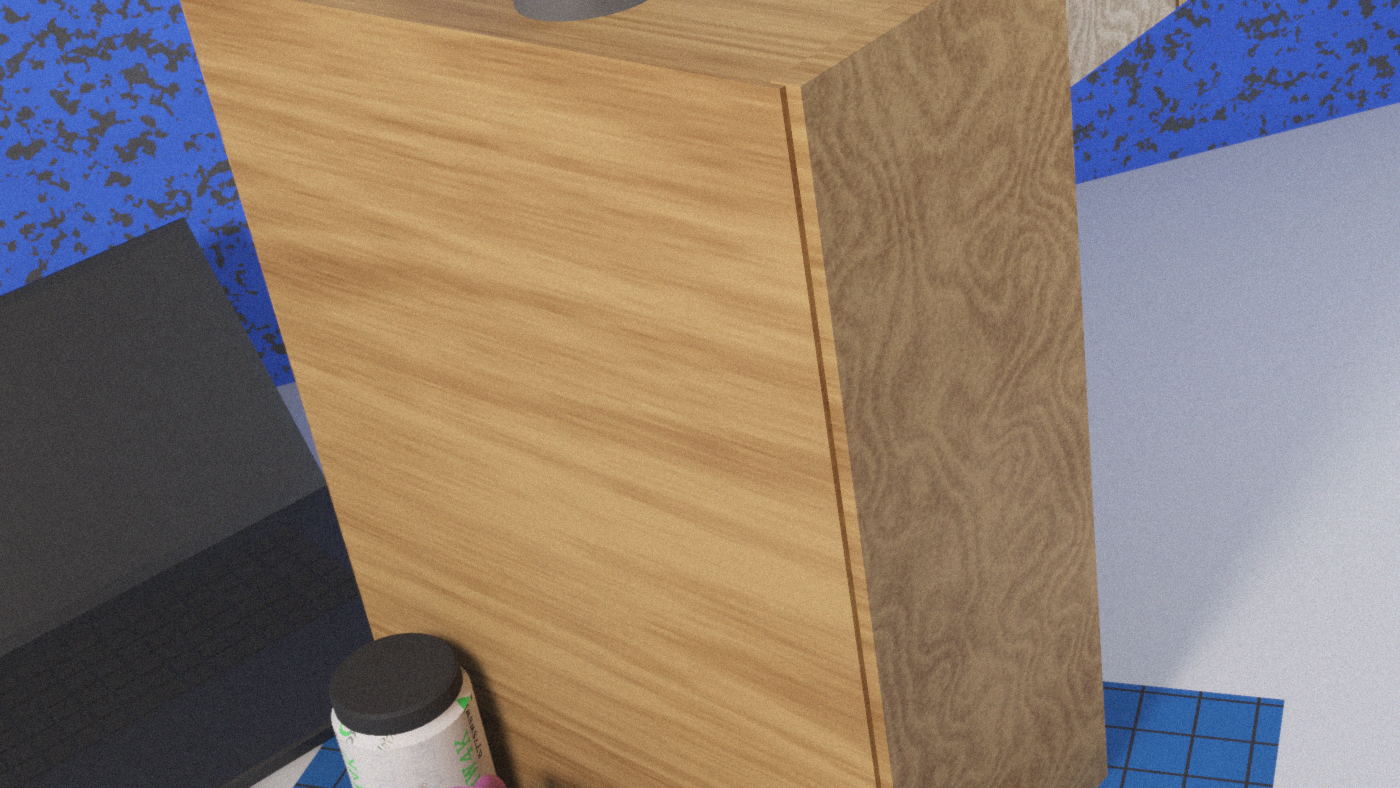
Input: How far apart, point to point, are the jar @ (408, 716) and the laptop @ (158, 536)? In cm, please. No need to be exact.
Output: 40
Input: How much depth separates the jar @ (408, 716) from pixel (1089, 348)? In cm, please. No need to be exact.
Output: 41
Input: I want to know how far the laptop @ (158, 536) is from the camera. In cm, please. No need to be exact.
Output: 133
